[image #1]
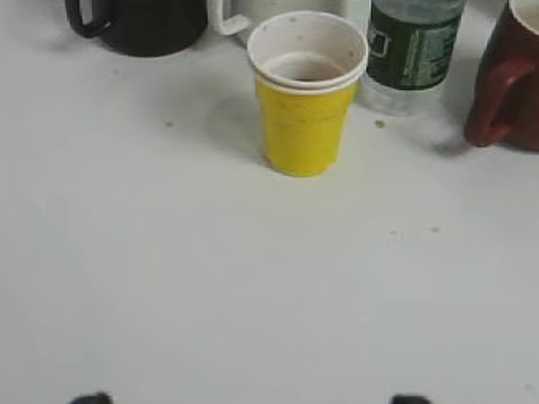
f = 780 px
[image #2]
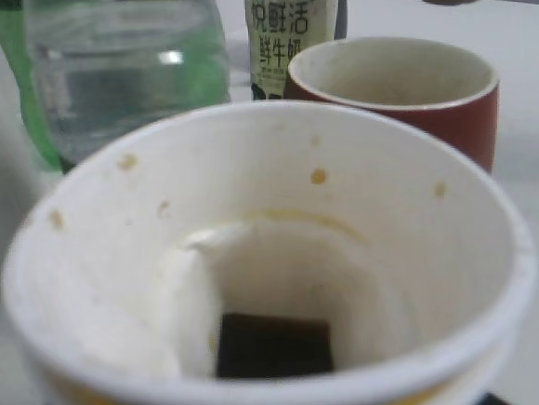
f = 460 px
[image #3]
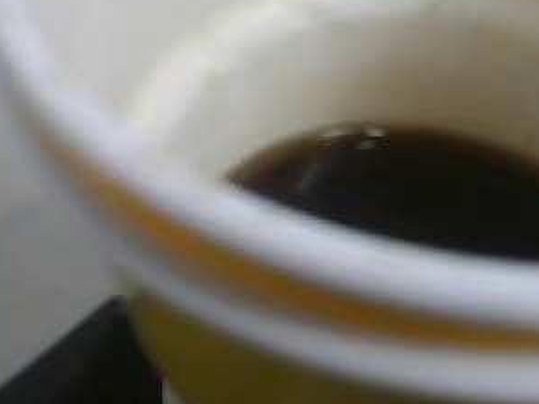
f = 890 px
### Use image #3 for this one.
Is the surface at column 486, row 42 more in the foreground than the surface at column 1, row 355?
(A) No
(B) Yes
(B)

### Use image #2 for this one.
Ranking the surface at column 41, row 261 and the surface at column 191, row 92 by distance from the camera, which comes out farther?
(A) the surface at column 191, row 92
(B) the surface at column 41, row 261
(A)

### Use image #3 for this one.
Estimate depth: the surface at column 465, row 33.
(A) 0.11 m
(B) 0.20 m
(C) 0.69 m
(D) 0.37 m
(A)

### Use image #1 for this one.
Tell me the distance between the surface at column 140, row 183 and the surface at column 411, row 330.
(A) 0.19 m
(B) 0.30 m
(A)

